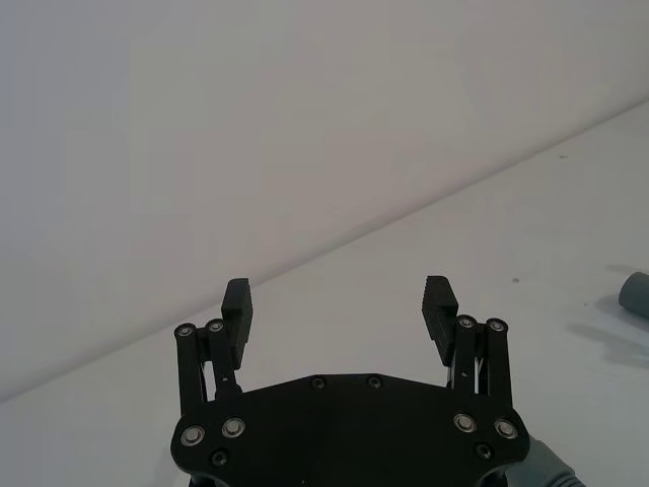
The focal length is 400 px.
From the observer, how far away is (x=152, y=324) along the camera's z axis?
373mm

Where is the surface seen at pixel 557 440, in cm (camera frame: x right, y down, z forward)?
(13.7, 11.5, 23.2)

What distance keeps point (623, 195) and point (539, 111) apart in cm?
14.9

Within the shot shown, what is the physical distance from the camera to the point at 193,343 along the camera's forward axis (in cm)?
14.0

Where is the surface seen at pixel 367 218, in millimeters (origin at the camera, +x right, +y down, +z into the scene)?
(49, -30, 448)

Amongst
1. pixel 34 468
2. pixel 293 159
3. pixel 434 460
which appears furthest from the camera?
pixel 293 159

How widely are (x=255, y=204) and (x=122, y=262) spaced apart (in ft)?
0.402

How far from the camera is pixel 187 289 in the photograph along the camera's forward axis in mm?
370

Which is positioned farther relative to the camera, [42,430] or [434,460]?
[42,430]

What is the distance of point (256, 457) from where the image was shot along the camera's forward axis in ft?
0.299

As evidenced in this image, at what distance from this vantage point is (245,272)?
386mm

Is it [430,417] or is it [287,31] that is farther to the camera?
[287,31]

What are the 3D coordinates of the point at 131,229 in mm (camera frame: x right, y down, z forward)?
(-157, -13, 325)

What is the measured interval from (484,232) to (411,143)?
0.400 feet

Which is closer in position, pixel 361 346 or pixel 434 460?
pixel 434 460

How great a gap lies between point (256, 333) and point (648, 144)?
1.581 ft

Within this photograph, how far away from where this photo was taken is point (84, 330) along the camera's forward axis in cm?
34.7

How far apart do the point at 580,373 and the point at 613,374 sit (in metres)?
0.019

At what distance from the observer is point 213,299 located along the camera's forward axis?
387mm

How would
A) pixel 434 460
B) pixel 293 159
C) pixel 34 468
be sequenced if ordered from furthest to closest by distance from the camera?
pixel 293 159
pixel 34 468
pixel 434 460

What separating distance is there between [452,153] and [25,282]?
0.432m

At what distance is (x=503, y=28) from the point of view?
16.00 inches

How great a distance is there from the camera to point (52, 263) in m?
0.312
